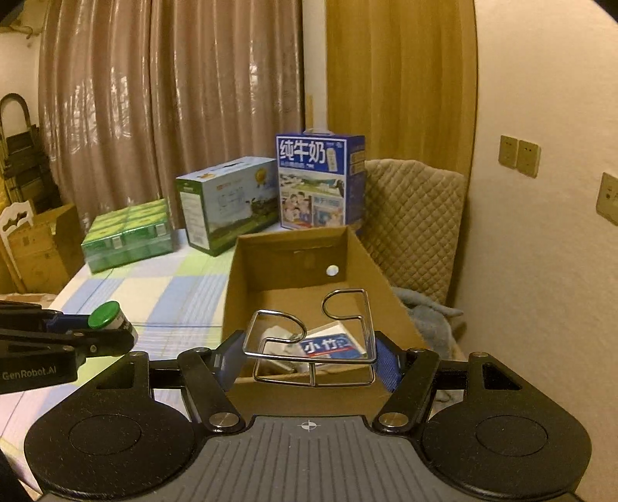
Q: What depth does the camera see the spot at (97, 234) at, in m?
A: The estimated depth of the spot at (97, 234) from the camera is 0.645 meters.
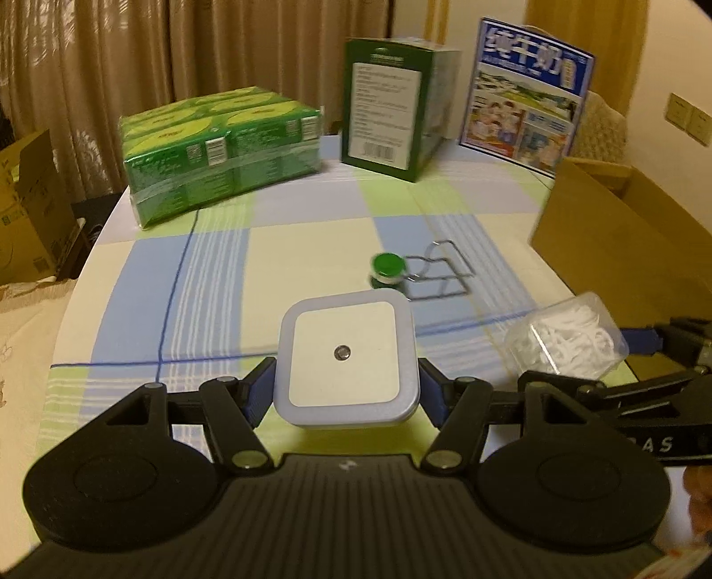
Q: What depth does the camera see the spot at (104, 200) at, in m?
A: The estimated depth of the spot at (104, 200) from the camera is 1.190 meters.
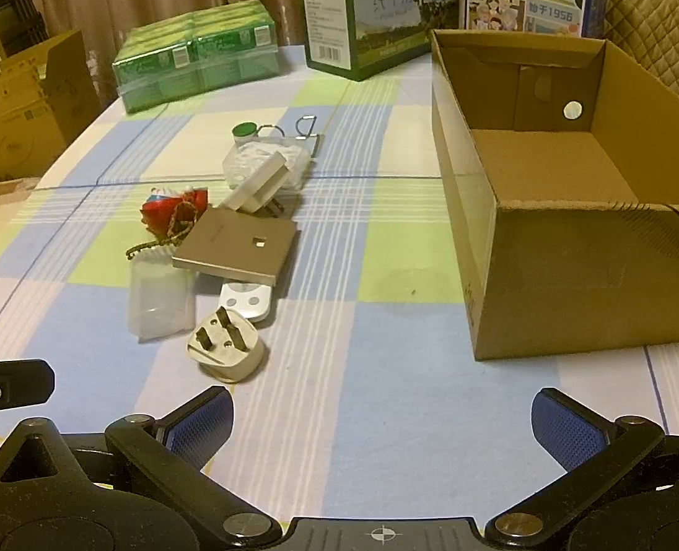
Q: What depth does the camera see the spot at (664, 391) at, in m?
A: The estimated depth of the spot at (664, 391) from the camera is 0.258 meters.
